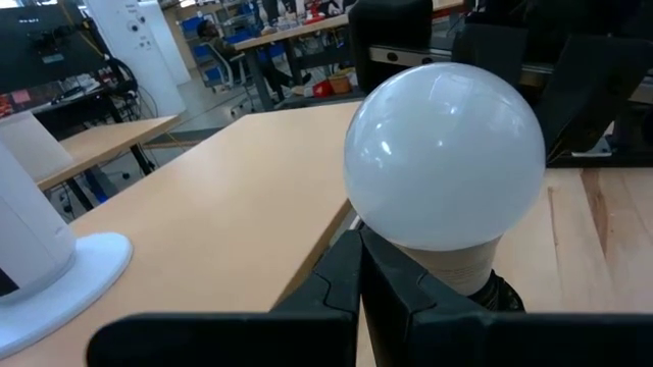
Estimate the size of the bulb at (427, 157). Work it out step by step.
Real span ~ 7.0 cm
Edges: (345, 157), (544, 157)
Span in the image = 544 - 345 = 199 px
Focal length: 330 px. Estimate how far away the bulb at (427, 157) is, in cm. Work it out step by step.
Distance = focal length * real span / span in the image = 330 * 7.0 / 199 = 11.6 cm
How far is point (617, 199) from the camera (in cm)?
44.7
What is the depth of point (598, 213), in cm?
43.2
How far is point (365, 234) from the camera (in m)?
0.100
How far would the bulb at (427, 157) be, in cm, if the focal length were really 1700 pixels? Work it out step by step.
Distance = focal length * real span / span in the image = 1700 * 7.0 / 199 = 59.8 cm
